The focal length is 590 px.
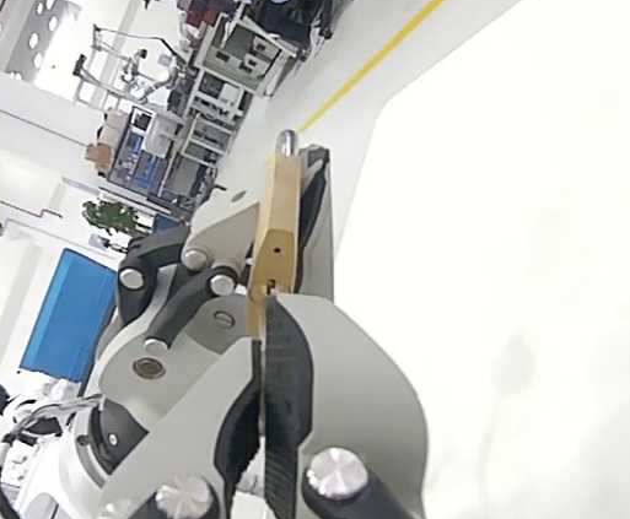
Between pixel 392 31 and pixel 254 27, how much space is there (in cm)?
190.2

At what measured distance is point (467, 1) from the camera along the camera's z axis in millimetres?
2504

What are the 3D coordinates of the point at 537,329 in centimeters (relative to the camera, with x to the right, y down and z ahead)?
(12.7, 4.0, 34.9)

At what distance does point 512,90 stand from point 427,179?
10.4 cm

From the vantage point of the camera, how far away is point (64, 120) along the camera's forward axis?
188.49 inches

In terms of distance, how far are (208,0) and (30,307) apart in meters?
3.533

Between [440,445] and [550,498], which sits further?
[440,445]

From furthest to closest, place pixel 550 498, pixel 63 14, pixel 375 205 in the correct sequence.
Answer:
pixel 63 14 → pixel 375 205 → pixel 550 498

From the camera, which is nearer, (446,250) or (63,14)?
(446,250)

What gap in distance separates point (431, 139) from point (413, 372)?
22.5cm

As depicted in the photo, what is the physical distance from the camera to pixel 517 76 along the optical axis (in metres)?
0.467

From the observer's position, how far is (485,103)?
49.8 centimetres

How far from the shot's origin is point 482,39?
0.541 m

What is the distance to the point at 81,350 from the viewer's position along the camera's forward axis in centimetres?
214.8

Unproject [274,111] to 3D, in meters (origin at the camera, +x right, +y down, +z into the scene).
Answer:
(-0.362, -1.360, 5.537)

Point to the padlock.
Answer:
(280,220)

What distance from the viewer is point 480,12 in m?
2.364

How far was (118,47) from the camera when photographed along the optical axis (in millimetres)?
6216
